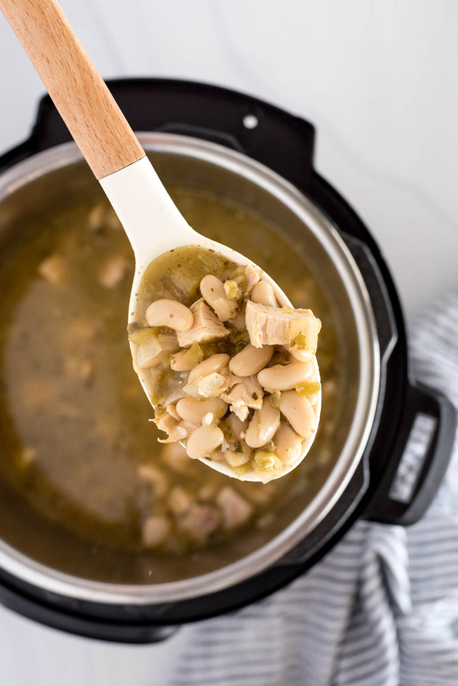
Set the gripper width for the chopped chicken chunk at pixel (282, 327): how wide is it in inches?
Somewhere near 0.5 in.
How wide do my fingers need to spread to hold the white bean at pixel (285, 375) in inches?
Something like 0.3 in.
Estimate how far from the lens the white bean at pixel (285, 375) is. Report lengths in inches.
Depth: 12.3 in.
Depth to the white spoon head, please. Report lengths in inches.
Somewhere near 13.2 in.
